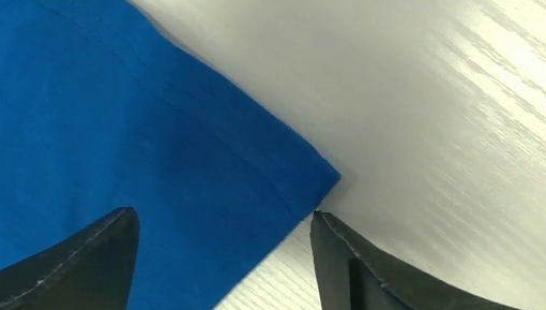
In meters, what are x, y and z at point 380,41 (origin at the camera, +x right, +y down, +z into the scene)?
(0.030, -0.032, 0.133)

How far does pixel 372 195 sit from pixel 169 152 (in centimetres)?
6.9

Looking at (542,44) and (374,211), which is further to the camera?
(374,211)

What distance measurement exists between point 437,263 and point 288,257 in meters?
0.05

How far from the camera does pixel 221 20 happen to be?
143 millimetres

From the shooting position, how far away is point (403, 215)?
0.14 metres

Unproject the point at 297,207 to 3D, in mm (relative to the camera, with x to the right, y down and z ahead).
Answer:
(8, 17, 151)

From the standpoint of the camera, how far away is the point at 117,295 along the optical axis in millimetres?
121

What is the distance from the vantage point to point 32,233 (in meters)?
0.18

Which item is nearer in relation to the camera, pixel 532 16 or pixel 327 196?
pixel 532 16

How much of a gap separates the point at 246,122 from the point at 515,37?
0.258ft

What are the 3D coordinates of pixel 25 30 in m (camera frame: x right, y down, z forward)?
(-0.090, -0.045, 0.161)

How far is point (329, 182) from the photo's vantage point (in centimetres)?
14.6

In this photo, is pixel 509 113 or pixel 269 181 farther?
pixel 269 181

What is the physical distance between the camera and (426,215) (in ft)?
0.47

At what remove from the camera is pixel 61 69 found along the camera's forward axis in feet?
0.53

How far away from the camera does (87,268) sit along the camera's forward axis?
10.0 centimetres

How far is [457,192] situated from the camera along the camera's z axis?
0.14m

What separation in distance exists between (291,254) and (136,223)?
53mm

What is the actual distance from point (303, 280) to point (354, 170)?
4.4cm

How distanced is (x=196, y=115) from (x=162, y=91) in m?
0.01
